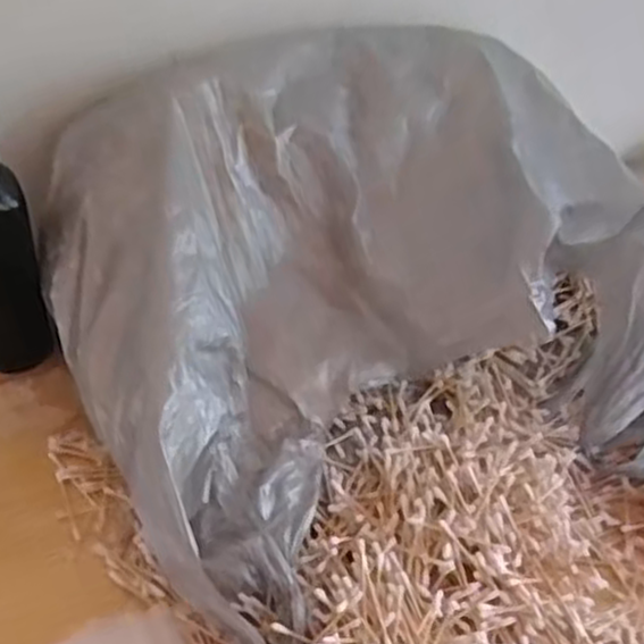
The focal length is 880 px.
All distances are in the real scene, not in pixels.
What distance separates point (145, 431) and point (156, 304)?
0.087 meters

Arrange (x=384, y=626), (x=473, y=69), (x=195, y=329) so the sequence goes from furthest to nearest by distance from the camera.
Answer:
(x=473, y=69) > (x=195, y=329) > (x=384, y=626)

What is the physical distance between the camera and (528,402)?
0.724 m

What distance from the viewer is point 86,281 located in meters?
0.667

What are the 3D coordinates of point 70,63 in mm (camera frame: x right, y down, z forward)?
(-191, -193, 705)

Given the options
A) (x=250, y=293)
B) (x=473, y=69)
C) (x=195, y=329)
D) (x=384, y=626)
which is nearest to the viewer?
(x=384, y=626)

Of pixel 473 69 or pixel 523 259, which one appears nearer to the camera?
pixel 523 259

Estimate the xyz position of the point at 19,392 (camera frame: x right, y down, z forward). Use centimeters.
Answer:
(-24.0, 5.7, 70.0)

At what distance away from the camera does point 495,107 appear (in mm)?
730

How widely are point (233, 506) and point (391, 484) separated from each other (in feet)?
0.388

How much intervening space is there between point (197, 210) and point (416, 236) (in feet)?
0.569

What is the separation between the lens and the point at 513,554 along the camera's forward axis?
1.890 ft

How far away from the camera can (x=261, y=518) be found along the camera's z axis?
1.869 ft

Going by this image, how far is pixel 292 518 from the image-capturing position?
58.1 centimetres

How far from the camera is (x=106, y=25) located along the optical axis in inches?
27.64

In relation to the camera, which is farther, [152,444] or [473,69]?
[473,69]

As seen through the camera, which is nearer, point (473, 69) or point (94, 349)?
point (94, 349)

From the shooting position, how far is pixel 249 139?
2.271ft

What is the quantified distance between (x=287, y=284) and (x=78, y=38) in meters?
0.241

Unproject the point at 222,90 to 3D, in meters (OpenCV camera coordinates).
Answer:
(-0.075, -0.170, 0.690)

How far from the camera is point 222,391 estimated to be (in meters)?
0.608

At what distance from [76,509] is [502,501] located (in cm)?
30.9

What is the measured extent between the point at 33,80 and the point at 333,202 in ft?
0.801
